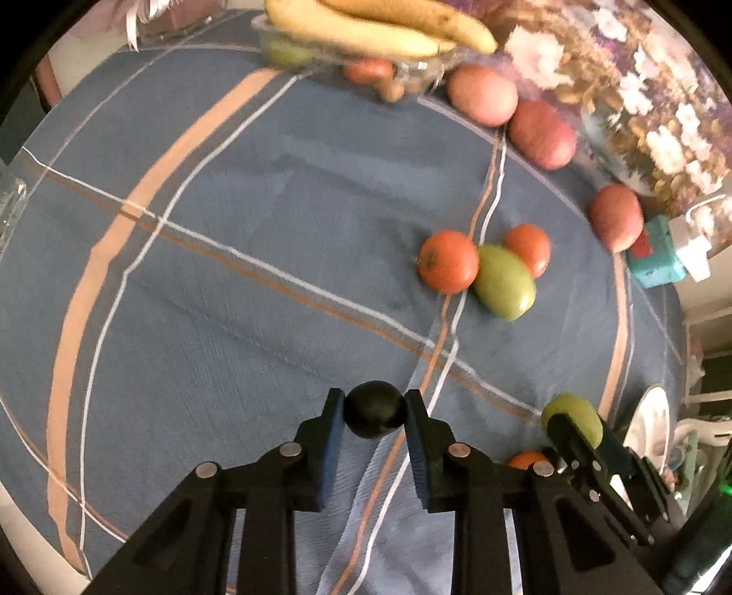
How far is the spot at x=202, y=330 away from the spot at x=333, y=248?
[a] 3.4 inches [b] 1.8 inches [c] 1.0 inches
[a]
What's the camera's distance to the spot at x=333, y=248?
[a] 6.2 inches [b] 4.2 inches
[a]
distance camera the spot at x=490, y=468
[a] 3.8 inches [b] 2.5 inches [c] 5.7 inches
[b]
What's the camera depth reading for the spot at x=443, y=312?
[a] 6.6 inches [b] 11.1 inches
[a]
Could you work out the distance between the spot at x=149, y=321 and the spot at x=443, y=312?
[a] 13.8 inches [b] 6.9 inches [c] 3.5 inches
[b]
